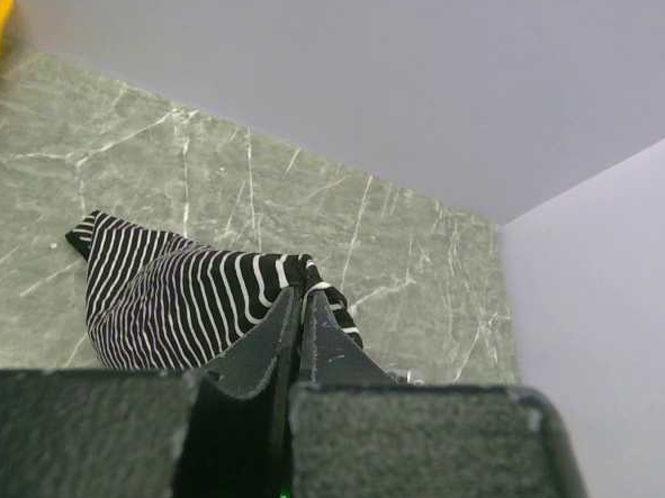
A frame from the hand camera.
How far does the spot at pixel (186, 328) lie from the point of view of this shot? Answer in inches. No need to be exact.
10
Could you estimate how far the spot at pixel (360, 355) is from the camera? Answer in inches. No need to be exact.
4
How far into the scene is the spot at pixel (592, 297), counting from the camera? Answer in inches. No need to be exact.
30
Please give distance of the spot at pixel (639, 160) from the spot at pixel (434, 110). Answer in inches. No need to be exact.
15
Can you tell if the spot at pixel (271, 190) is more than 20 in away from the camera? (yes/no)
Yes
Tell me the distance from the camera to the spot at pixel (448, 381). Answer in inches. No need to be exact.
29
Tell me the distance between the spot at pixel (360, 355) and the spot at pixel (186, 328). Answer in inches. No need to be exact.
7
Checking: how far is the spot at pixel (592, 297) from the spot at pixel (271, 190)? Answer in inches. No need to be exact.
23
